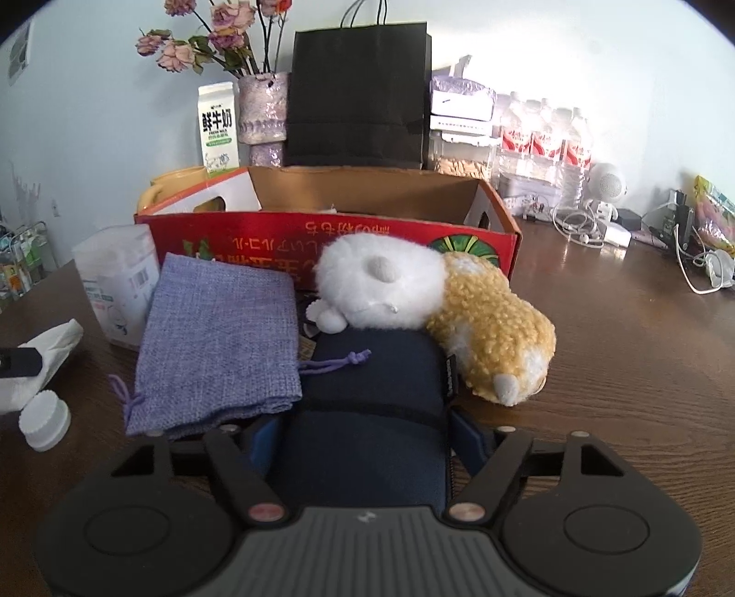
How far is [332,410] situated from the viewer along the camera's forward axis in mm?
128

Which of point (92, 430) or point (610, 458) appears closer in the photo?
point (610, 458)

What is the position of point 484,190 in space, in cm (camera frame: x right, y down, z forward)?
(13.2, -16.0, 34.9)

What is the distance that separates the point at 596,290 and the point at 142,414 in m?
0.405

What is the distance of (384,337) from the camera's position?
168 millimetres

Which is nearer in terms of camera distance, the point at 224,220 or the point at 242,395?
the point at 242,395

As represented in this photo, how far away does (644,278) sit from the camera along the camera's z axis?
13.97 inches

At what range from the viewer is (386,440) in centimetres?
10.9

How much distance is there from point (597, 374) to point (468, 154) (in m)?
0.440

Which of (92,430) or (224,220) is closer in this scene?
(92,430)

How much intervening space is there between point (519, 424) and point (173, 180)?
508 mm

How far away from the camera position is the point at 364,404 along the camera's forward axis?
128mm

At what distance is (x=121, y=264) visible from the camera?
0.545 ft

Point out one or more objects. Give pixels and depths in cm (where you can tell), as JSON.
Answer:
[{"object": "lilac drawstring pouch", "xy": [221, 345], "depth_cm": 17.3}, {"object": "open red cardboard box", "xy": [295, 227], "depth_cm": 22.9}, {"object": "white bottle cap", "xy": [44, 418]}, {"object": "dark blue zip case", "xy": [368, 413], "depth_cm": 12.0}, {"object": "white-and-tan plush toy", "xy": [437, 312], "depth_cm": 17.3}]

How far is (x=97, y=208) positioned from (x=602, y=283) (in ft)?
4.921

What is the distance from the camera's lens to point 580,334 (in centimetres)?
23.9

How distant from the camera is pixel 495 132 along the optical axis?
1.713 feet

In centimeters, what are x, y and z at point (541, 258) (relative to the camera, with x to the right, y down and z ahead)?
(20.7, -8.7, 36.5)
